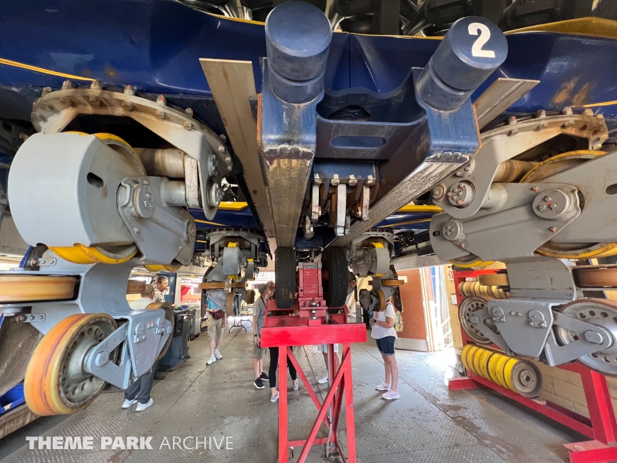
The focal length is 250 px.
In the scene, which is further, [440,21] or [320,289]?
[320,289]

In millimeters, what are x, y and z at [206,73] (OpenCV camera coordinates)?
(-389, -600, 955)

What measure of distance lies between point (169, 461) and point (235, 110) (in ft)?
12.3

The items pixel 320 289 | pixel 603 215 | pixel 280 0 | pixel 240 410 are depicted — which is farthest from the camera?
pixel 240 410

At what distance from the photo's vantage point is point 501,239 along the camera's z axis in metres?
1.74

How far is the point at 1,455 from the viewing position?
114 inches

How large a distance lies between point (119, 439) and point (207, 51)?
14.9ft

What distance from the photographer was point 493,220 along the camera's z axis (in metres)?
1.76

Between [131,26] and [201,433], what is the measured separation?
4.23 metres

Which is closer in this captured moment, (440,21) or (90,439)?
(440,21)

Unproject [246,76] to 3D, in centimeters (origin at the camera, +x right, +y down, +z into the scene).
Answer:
(-24, -61, 98)

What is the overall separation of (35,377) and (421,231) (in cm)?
522

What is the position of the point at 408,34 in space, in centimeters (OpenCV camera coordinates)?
(78, -154, 196)

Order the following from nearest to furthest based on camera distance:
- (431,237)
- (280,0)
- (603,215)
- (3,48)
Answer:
1. (3,48)
2. (603,215)
3. (280,0)
4. (431,237)

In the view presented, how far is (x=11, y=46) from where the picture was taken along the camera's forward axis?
1058 millimetres

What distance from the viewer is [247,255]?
475cm

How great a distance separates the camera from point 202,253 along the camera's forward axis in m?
5.89

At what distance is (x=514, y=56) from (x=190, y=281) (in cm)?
1908

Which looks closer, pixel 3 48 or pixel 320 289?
pixel 3 48

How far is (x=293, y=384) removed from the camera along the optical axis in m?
4.80

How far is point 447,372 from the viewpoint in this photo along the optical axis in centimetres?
542

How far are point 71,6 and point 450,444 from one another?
188 inches

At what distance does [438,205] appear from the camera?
1.76 metres
